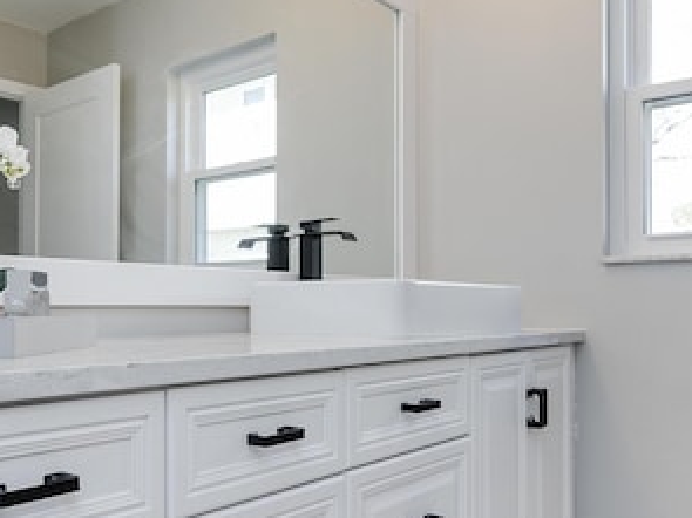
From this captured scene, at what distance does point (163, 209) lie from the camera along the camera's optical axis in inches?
64.9

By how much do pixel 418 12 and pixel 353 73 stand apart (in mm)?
427

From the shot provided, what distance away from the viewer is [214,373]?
3.10 ft

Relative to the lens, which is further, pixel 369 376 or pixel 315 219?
pixel 315 219

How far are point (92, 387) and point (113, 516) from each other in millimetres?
160

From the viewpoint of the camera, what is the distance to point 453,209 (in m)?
2.40

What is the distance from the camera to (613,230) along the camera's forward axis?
2.18 meters

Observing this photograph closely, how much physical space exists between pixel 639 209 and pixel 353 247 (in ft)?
2.60

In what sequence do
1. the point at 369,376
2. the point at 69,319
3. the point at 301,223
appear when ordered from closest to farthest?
the point at 69,319 < the point at 369,376 < the point at 301,223

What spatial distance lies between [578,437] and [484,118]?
0.98 metres

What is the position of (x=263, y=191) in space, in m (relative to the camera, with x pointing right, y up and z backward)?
(-0.22, 0.17, -1.91)

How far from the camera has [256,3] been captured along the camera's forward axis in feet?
6.22

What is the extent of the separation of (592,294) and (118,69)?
140cm

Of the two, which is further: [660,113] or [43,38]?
[660,113]

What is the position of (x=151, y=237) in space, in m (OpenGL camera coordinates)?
(-0.44, 0.05, -1.61)

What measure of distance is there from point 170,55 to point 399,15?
101 cm

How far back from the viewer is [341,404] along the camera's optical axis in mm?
1196

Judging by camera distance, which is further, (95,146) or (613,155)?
(613,155)

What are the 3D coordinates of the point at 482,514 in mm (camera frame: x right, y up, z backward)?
(287, -551, -1596)

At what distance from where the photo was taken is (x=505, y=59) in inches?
91.6

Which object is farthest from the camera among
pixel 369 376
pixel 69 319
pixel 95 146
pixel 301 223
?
pixel 301 223

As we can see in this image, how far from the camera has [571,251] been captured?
218 cm

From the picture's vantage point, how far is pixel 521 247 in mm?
2265
